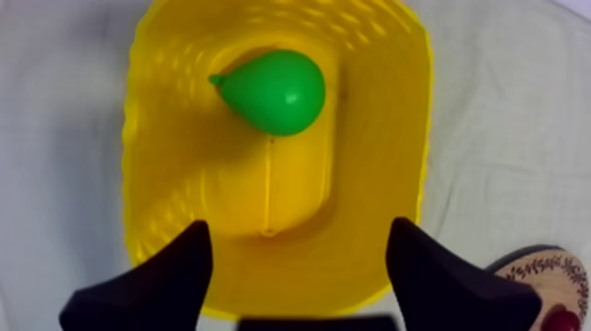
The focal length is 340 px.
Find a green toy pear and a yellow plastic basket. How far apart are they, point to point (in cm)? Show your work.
Green toy pear: pixel (277, 91), depth ≈ 22.8 cm
Yellow plastic basket: pixel (167, 150), depth ≈ 23.5 cm
Difference across the image ≈ 8.9 cm
Depth difference = 23.5 − 22.8 = 0.7 cm
Straight-line distance = √(difference across the image² + depth difference²) = √(8.9² + 0.7²) = 8.9 cm
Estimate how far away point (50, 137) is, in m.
0.283
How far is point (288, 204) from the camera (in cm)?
31.0
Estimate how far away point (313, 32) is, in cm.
26.9
